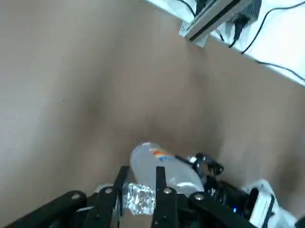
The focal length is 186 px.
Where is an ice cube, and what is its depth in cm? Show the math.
Position in the image: (139, 198)
Edges: (139, 184), (139, 214)
Size in the image = 214 - 184 = 30 px
True size ≈ 2.4 cm
Distance = focal length * true size / size in the image = 186 * 2.4 / 30 = 14.9 cm
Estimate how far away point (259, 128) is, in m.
0.552
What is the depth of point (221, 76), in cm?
51.6
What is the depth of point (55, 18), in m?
0.412
